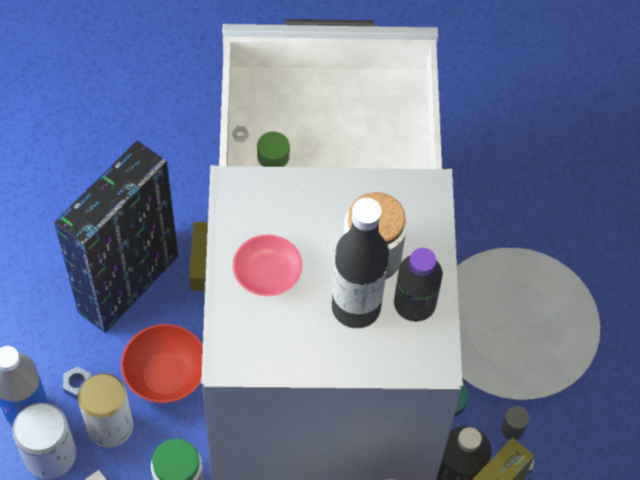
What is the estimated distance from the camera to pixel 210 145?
7.794 feet

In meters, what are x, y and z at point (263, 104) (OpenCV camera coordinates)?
(-0.076, -0.183, 2.017)

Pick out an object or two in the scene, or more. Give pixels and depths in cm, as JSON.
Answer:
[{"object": "nut", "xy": [71, 377], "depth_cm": 216.4}]

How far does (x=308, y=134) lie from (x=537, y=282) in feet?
1.59

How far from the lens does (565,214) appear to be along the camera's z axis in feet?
7.65

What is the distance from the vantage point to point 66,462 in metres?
2.08

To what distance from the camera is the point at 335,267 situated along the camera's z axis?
5.528 feet

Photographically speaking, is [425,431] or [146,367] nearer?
[425,431]

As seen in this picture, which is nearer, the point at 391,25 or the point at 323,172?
the point at 323,172

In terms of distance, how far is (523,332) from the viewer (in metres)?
2.23

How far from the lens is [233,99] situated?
201.9 centimetres

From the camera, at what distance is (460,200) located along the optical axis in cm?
233.9

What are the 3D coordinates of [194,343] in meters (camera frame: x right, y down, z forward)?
(-0.183, 0.151, 2.175)

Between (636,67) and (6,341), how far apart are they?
111.2cm

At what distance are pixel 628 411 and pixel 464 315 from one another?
0.28 metres

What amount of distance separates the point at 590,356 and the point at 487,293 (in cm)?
18.1

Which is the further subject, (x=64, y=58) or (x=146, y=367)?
(x=64, y=58)

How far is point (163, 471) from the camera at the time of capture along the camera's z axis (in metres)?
2.00
